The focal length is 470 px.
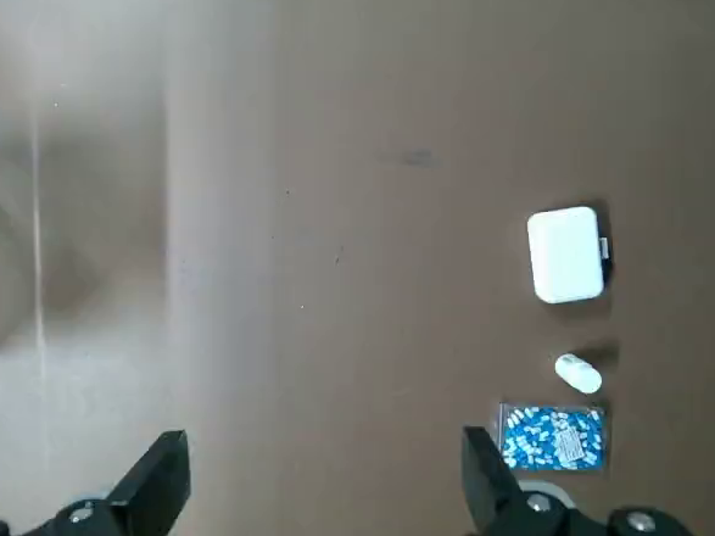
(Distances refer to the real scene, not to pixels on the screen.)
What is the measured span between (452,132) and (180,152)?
328mm

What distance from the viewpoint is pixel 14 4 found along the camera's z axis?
1.810 feet

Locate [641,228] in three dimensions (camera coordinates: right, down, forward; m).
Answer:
(0.347, -0.048, 0.575)

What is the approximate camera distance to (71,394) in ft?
1.960

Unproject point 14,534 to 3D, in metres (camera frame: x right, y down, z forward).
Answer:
(-0.451, 0.350, 0.615)

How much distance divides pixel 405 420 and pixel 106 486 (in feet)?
1.308

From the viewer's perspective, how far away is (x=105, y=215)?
574mm

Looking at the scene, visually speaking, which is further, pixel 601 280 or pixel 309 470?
pixel 309 470

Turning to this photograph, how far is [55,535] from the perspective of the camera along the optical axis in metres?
0.090

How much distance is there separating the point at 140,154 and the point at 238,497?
1.482 feet

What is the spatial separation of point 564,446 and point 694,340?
210 mm

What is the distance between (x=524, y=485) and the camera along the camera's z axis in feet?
1.981

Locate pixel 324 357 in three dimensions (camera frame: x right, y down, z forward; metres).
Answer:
(-0.041, 0.112, 0.591)

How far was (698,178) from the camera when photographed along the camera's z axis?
56.9cm

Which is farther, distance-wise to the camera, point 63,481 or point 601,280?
point 63,481

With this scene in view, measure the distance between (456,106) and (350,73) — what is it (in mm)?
132

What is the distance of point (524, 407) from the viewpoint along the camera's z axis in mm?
593

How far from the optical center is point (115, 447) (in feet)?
1.981

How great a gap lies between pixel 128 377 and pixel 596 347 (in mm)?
591

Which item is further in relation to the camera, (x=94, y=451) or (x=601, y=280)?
(x=94, y=451)

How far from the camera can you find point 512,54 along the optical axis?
1.822 feet
